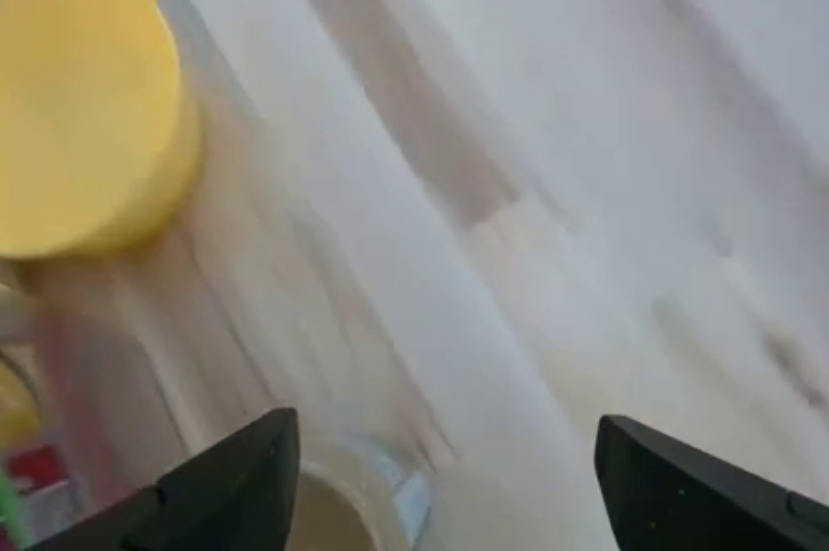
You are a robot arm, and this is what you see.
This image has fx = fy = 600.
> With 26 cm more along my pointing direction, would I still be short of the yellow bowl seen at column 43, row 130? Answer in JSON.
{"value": false}
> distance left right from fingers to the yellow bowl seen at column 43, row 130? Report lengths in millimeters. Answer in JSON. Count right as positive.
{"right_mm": -151}
